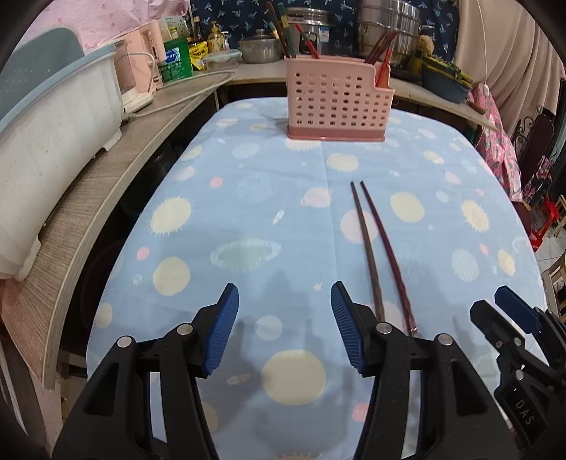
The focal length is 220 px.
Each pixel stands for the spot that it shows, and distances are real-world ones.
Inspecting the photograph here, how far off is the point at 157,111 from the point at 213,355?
479 mm

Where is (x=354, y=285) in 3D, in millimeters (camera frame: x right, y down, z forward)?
(69, 55, 201)

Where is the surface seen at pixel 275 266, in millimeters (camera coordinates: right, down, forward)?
(-9, 38, 217)

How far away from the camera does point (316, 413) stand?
13.1 centimetres

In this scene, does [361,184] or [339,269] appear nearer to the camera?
[339,269]

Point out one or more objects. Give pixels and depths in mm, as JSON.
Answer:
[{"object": "pink appliance", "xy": [140, 74], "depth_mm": 410}, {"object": "wooden counter", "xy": [117, 176], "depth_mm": 224}, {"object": "blue patterned tablecloth", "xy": [269, 197], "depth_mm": 274}, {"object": "pink perforated utensil basket", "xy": [336, 97], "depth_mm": 292}]

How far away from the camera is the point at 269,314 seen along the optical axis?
18.9 cm

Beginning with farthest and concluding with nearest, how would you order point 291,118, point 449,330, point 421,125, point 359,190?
point 421,125 > point 291,118 > point 359,190 > point 449,330

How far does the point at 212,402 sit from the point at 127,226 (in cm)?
54.4

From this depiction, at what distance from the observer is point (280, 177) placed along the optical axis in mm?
296

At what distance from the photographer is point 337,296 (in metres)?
0.111

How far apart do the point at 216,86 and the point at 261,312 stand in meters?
0.477

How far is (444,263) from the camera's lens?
20.5 centimetres

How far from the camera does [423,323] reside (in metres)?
0.170

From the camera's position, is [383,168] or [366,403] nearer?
[366,403]

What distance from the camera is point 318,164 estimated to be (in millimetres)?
311

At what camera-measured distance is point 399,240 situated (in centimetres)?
22.9

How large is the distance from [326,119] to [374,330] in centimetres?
34.0
